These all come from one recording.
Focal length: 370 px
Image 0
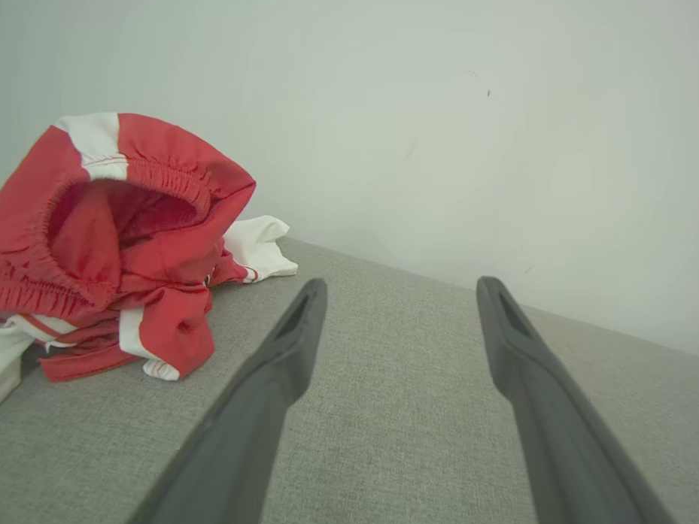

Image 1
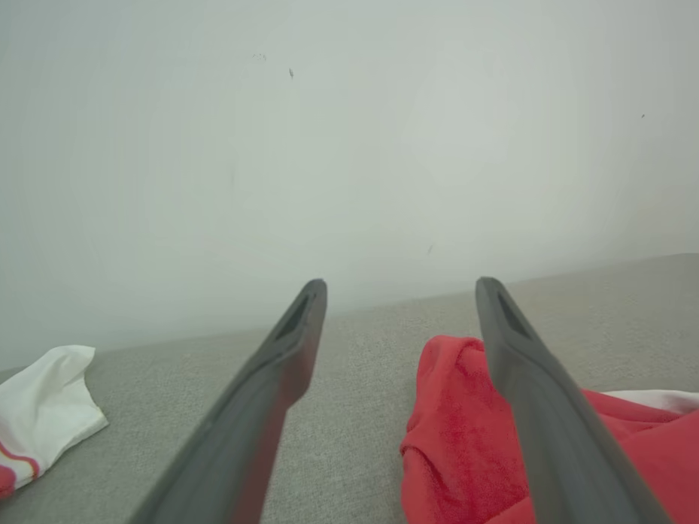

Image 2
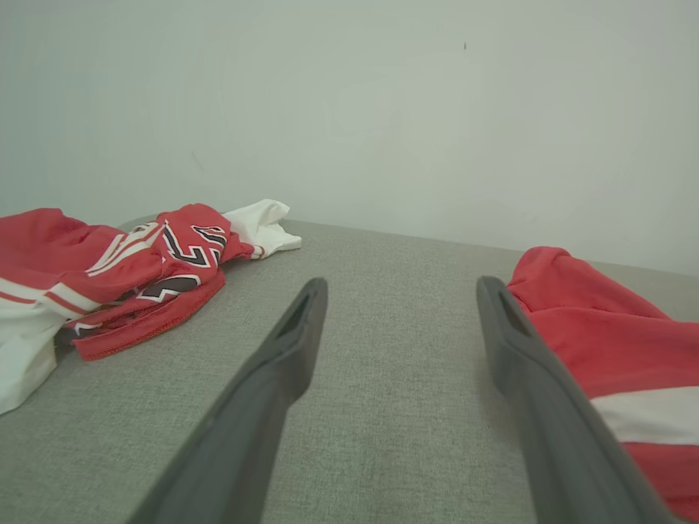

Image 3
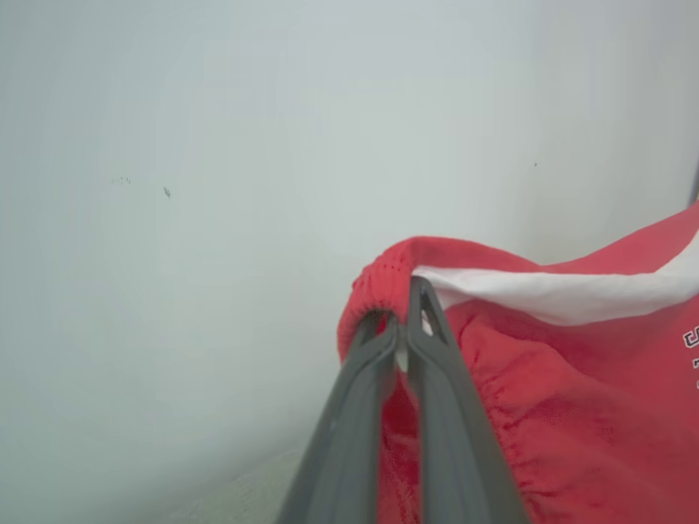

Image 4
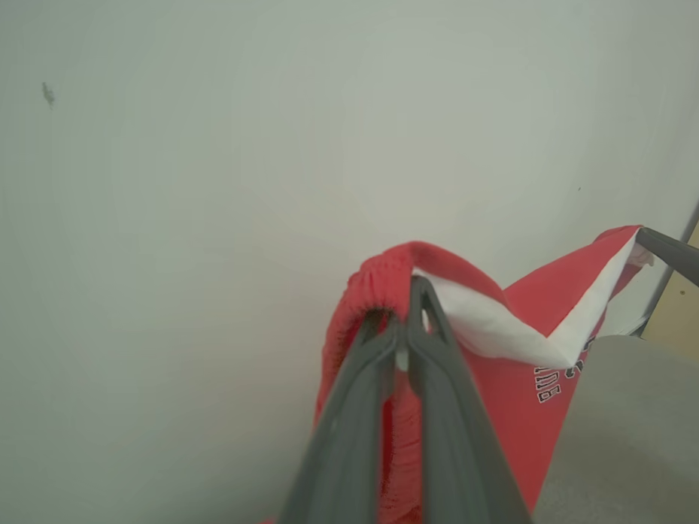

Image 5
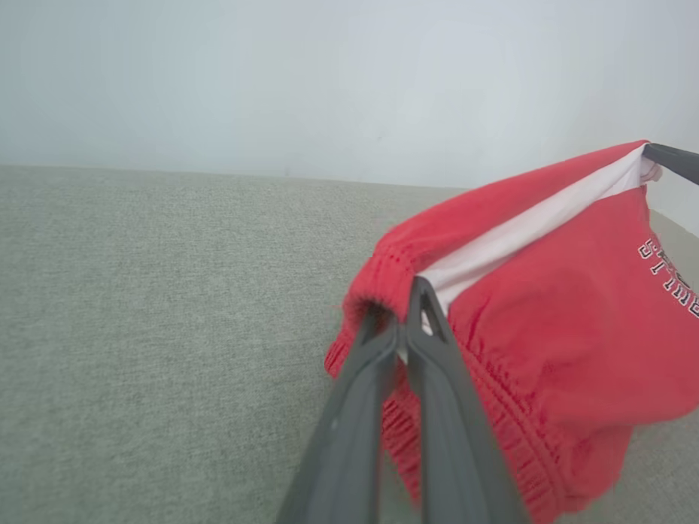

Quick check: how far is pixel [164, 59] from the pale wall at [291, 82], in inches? 5.0
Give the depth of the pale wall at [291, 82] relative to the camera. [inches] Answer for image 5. 16.7
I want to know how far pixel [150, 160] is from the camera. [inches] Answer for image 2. 25.0
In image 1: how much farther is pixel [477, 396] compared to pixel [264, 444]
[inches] 5.7
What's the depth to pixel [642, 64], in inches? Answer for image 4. 17.2
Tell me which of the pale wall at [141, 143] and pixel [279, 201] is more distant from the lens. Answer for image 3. pixel [279, 201]
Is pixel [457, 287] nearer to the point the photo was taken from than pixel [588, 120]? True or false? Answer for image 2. true
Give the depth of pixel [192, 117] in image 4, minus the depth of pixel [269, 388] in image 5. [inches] 1.6
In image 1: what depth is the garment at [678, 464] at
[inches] 6.0
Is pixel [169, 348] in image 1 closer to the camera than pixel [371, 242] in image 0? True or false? true
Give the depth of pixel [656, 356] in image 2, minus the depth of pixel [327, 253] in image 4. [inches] -3.1
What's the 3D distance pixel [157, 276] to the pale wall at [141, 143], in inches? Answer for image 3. 4.9
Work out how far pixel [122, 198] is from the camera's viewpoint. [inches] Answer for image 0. 9.2
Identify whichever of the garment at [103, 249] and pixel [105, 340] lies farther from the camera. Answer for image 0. pixel [105, 340]
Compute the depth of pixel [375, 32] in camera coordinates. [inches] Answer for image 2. 20.2
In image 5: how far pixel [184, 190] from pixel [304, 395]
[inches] 7.7
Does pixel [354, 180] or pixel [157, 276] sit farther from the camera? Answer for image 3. pixel [354, 180]
